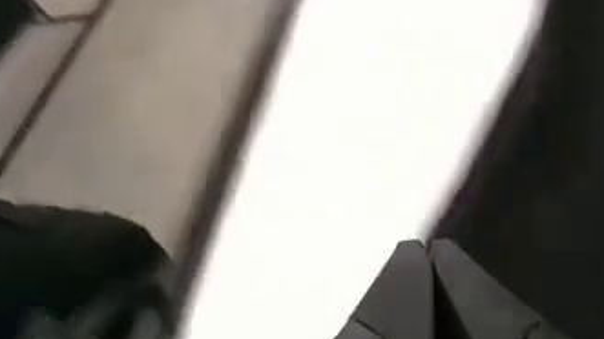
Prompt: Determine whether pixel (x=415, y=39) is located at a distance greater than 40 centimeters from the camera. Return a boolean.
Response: False

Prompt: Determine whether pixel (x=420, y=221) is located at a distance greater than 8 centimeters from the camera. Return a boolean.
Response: True

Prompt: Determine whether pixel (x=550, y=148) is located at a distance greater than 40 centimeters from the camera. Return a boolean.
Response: False

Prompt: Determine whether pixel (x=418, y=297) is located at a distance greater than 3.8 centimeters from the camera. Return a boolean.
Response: True

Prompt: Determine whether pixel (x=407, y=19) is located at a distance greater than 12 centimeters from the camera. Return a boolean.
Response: True

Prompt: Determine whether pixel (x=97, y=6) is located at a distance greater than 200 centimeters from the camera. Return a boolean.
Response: True

